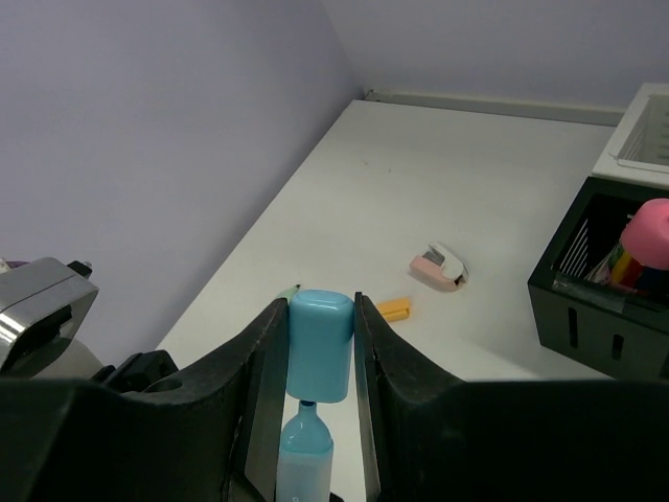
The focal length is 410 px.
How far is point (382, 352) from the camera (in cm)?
9.3
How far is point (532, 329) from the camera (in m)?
0.409
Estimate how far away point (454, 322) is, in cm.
45.0
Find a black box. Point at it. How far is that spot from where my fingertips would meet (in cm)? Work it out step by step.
Where the fingertips would meet: at (322, 307), depth: about 14.9 cm
Black box: at (609, 329), depth: about 28.9 cm
Ahead = object depth - fingertip depth = 28.9 - 14.9 = 14.0 cm
Right of the fingertips: about 19.8 cm
Down from the fingertips: about 3.4 cm
Straight-line distance = sqrt(ahead^2 + right^2 + down^2) = sqrt(14.0^2 + 19.8^2 + 3.4^2) = 24.5 cm
